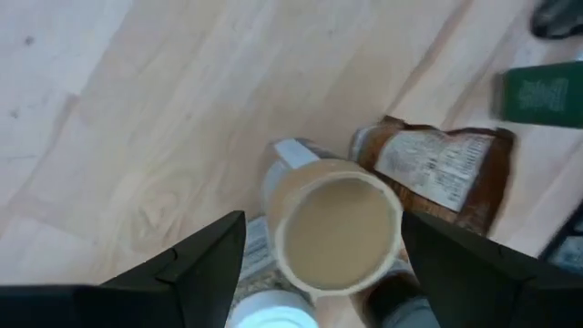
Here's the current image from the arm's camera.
Should a centred tool travel towards or away from the left side of the frame to grab the taco mix pouch @ (437, 169)?
A. away from
B. towards
Answer:
A
If the tan-lidded jar @ (332, 231) and the taco mix pouch @ (437, 169) traded places, would the tan-lidded jar @ (332, 231) then be on the left or right of the taco mix pouch @ (437, 169) in the photo?
A. left
B. right
Answer:
B
If your eyes travel down the frame, which of the taco mix pouch @ (437, 169) or the tan-lidded jar @ (332, 231) is the final one they meet?
A. the tan-lidded jar
B. the taco mix pouch
Answer:
A
